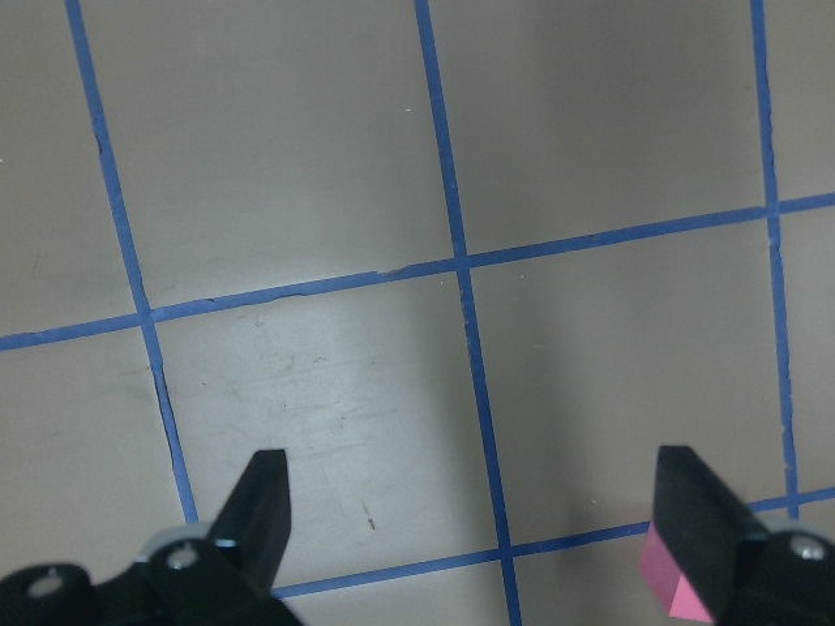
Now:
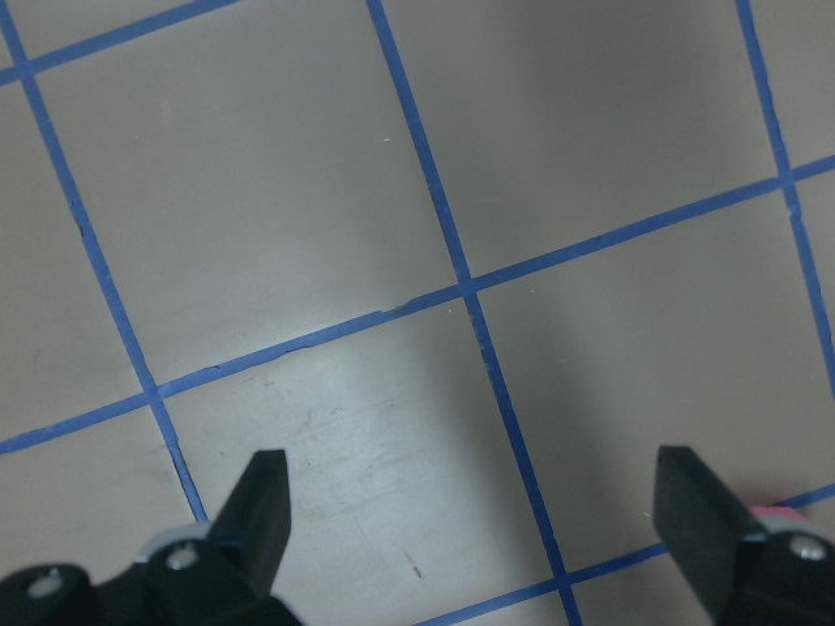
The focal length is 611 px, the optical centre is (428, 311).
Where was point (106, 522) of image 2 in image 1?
[80, 432]
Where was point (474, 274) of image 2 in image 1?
[470, 252]
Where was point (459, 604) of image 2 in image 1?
[406, 560]
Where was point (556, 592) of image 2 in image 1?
[498, 562]
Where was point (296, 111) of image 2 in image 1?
[327, 68]
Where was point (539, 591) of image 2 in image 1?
[483, 558]
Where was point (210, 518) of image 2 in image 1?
[182, 444]
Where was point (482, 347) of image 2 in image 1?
[466, 321]
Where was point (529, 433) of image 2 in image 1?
[497, 409]
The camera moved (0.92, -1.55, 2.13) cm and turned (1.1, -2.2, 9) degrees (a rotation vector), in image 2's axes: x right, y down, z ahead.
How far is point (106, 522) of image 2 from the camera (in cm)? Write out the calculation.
Match in image 1: (80, 432)
Lens distortion: small
Without the rotation = (80, 432) rotated by (-1.1, 2.2, -9) degrees = (132, 492)
Parallax in y = 492 - 522 = -30 px
Pixels from centre = 492 - 311 = 181 px
Depth = (focal length * move down - pixels from centre * move ahead) / parallax = (611 * (-1.55) - 181 * 2.13) / (-30) = (-947.05 - 385.53) / (-30) = -1332.58 / (-30) = 44.4 cm
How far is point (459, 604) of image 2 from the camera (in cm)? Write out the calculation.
Match in image 1: (406, 560)
Lens distortion: small
Without the rotation = (406, 560) rotated by (-1.1, 2.2, -9) degrees = (470, 572)
Parallax in y = 572 - 604 = -32 px
Pixels from centre = 572 - 311 = 261 px
Depth = (focal length * move down - pixels from centre * move ahead) / parallax = (611 * (-1.55) - 261 * 2.13) / (-32) = (-947.05 - 555.93) / (-32) = -1502.98 / (-32) = 47.0 cm
